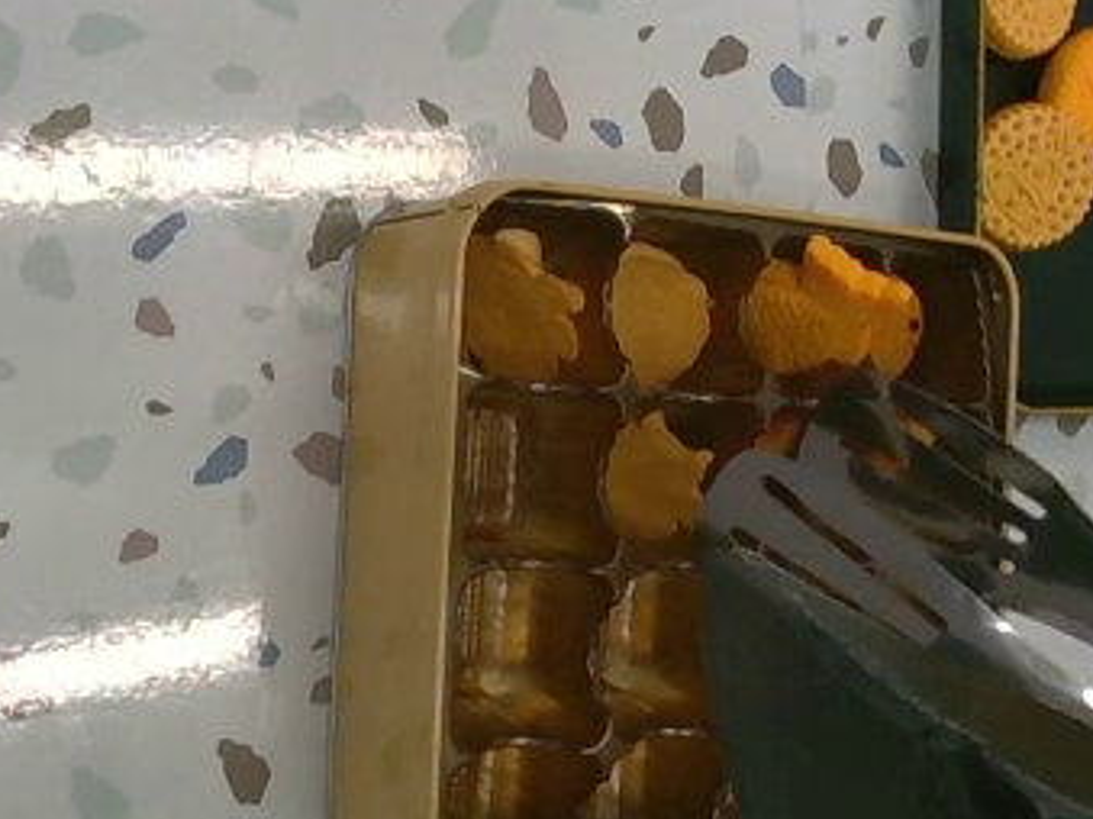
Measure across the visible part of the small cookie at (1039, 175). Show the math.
Actual span ≈ 4.6 cm
Edge pixels: (1039, 104), (1039, 246)
Apparent span = 246 − 104 = 142 px
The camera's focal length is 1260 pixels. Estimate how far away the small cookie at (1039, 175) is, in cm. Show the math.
Depth = focal length × actual span / apparent span = 1260 × 4.6 / 142 = 40.8 cm
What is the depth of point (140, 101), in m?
0.303
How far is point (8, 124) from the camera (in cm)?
29.0
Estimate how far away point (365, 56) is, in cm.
32.8
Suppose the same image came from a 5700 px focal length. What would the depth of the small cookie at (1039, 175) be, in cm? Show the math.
Depth = focal length × actual span / apparent span = 5700 × 4.6 / 142 = 184.6 cm
